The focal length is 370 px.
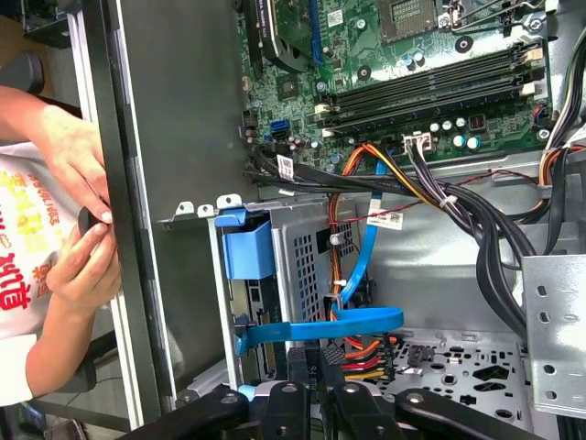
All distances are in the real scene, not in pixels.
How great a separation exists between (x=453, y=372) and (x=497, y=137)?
169 millimetres

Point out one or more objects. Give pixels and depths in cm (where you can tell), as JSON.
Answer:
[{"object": "flat blue wire", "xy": [320, 327]}, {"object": "case wall", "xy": [174, 183], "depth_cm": 25.1}]

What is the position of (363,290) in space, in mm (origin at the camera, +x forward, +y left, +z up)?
(296, -60, -54)

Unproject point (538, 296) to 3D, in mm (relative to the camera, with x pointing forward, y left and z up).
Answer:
(133, -92, -27)

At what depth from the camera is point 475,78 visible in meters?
0.250

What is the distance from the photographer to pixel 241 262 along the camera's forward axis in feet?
0.663

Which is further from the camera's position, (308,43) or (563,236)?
(308,43)

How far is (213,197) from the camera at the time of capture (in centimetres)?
29.8

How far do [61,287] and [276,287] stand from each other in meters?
0.359

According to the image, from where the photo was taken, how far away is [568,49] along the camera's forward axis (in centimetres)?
23.8

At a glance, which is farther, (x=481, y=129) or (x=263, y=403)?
(x=481, y=129)

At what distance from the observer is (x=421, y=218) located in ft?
1.001

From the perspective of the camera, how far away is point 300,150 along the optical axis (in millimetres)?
330

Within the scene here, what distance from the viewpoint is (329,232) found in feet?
0.876

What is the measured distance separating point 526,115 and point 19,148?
0.819m

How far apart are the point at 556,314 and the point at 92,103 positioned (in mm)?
567

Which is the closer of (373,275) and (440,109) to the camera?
(440,109)

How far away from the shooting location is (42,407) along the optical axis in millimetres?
823
